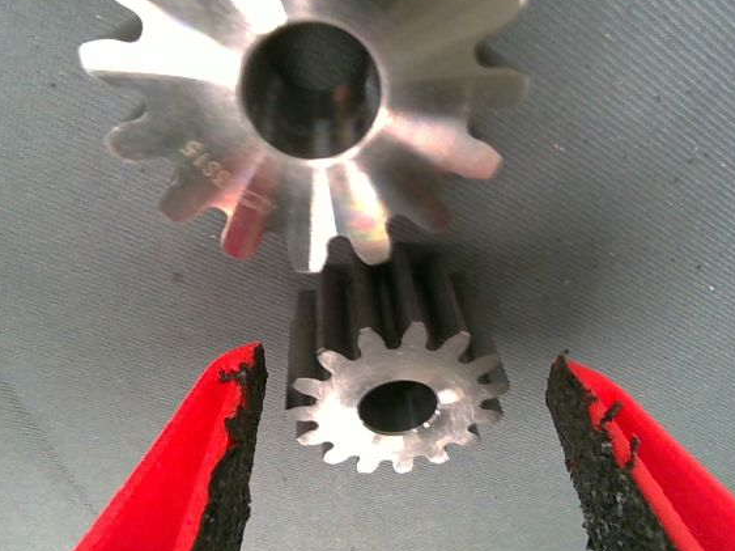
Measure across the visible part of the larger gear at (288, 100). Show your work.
True size: about 4.3 cm
Endpoints: (145, 100), (517, 100)
Size in pixels = 517 - 145 = 372 px
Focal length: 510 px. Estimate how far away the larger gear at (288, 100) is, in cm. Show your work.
Depth = focal length * true size / size in pixels = 510 * 4.3 / 372 = 5.9 cm
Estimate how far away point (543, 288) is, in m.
0.118
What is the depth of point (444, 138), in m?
0.063
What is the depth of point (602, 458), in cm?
7.4
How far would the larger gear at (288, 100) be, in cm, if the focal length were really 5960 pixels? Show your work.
Depth = focal length * true size / size in pixels = 5960 * 4.3 / 372 = 68.9 cm
